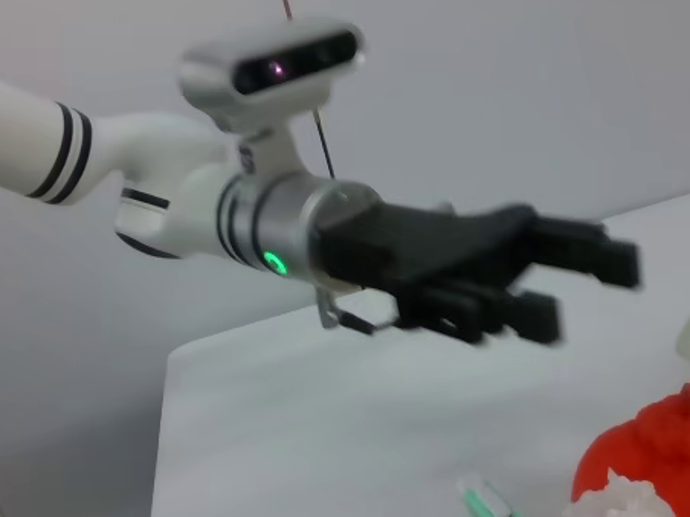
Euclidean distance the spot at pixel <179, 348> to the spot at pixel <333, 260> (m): 0.463
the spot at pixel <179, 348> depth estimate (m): 0.868
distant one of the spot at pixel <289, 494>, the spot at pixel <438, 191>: spot at pixel <438, 191>
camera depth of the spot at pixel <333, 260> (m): 0.439
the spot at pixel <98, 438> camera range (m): 0.906
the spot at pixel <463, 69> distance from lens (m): 0.872
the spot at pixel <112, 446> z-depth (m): 0.910
